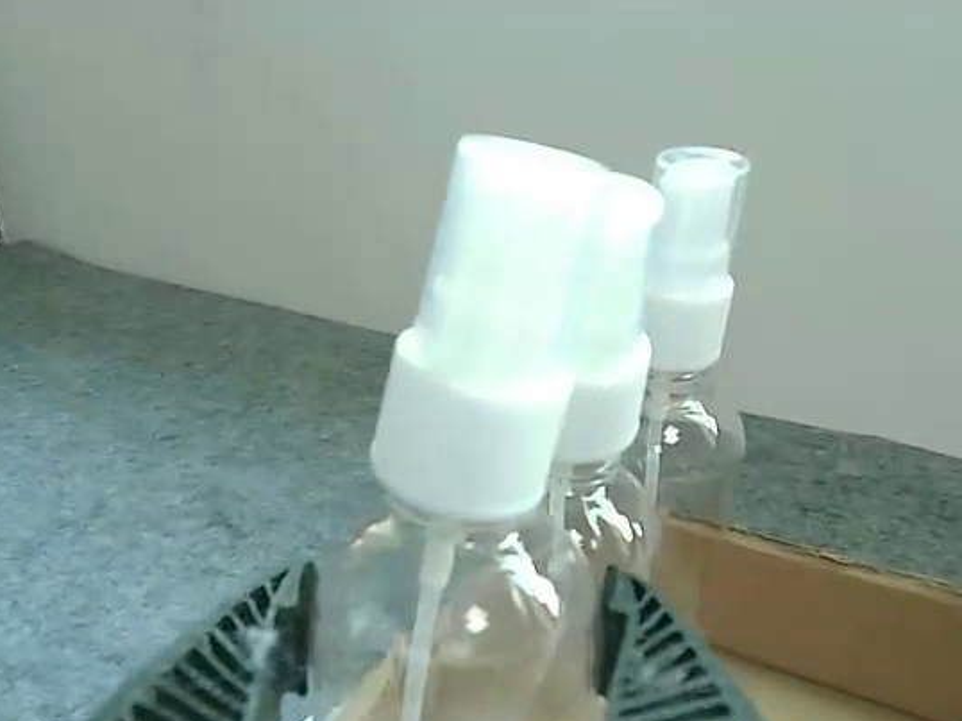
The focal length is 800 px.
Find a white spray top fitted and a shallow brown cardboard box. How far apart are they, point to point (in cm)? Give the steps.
White spray top fitted: pixel (701, 179), depth ~ 15.1 cm
Shallow brown cardboard box: pixel (857, 644), depth ~ 21.4 cm
Offset across the image ~ 12.2 cm
Depth offset = 21.4 - 15.1 = 6.3 cm
Distance = sqrt(offset across the image**2 + depth offset**2) = sqrt(12.2**2 + 6.3**2) = 13.7 cm
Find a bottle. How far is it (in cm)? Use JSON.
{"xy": [685, 455], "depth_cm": 18.1}
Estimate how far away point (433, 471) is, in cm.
9.3
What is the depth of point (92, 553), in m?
0.287
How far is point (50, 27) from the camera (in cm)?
51.9
